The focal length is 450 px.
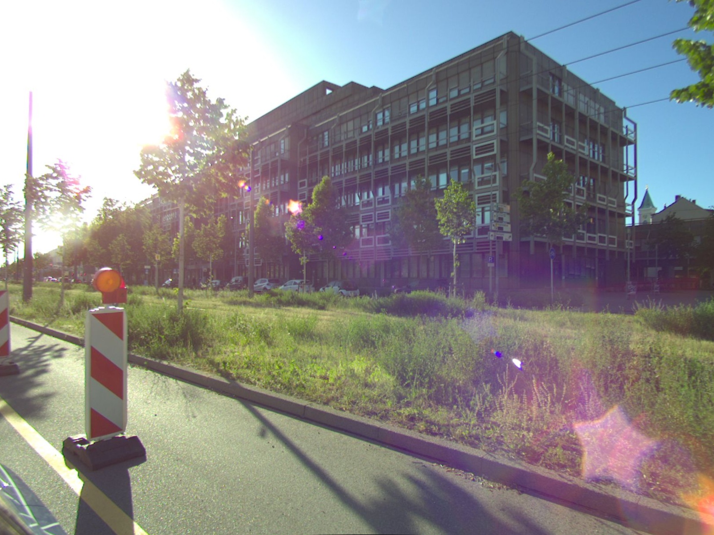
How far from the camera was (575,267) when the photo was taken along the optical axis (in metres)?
42.2

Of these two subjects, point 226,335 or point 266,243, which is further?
point 266,243

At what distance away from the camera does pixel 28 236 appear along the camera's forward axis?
20.8 metres

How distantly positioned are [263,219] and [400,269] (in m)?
16.7

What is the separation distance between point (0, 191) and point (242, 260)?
31.8 metres

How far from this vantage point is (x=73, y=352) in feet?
29.0

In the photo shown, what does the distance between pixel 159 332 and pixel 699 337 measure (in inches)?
470

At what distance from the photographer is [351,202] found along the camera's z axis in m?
52.7

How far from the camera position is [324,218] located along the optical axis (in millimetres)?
39831

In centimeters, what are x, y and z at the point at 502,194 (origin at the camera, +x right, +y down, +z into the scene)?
(1171, -569, 3544)

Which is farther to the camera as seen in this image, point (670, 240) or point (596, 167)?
point (670, 240)

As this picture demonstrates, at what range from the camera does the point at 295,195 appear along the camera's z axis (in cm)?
5779

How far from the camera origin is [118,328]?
8869 millimetres

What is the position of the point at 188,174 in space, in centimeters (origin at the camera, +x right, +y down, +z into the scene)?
(-370, -200, 994)

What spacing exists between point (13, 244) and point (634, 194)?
184 feet

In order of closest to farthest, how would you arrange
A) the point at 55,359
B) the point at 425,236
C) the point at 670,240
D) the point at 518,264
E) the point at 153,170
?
the point at 55,359
the point at 153,170
the point at 425,236
the point at 518,264
the point at 670,240

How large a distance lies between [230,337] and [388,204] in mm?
38377

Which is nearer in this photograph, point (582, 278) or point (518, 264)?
point (518, 264)

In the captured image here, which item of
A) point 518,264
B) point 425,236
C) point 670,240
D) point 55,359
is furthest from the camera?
point 670,240

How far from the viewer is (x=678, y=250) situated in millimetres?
48069

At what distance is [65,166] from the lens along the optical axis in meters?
16.9

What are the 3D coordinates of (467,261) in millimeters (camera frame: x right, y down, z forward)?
(11247, -558, 44633)

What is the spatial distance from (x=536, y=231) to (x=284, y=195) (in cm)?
3808
